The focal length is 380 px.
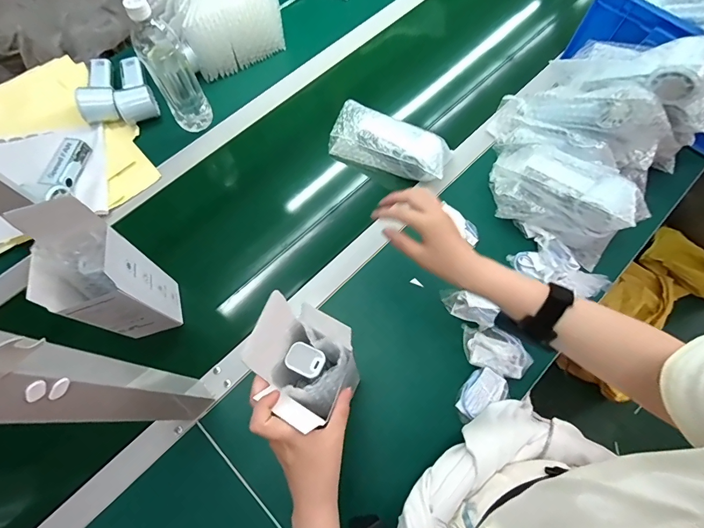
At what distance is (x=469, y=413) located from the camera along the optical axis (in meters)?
0.51

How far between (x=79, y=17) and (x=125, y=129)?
0.82 meters

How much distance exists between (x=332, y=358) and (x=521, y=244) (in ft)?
1.29

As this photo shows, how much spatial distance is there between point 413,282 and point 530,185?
0.23 m

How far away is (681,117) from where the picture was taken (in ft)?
1.72

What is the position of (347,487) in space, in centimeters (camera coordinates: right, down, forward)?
(-0.6, 29.9, 50.6)

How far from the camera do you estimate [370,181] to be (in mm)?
714

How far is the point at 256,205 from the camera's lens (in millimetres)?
1055

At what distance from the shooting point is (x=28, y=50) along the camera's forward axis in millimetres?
1252

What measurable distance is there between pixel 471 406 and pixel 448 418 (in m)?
0.06

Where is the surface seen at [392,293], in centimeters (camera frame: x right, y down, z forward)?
(6.4, 4.6, 59.5)

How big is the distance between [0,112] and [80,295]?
0.48m

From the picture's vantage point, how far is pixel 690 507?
18.6 centimetres

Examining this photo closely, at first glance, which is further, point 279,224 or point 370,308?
point 279,224

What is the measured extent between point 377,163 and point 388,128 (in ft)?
0.20

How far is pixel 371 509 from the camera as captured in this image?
501mm

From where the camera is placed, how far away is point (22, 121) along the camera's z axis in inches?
26.61

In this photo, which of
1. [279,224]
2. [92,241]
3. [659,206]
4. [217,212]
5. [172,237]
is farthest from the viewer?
[279,224]

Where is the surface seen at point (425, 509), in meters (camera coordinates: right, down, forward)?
(0.074, 0.249, 0.384)

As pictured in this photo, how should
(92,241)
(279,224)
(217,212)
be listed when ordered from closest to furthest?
(92,241) < (217,212) < (279,224)

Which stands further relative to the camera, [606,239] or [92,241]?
[606,239]

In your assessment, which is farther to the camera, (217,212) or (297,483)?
(217,212)

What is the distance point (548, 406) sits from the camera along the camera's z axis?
89.9 cm
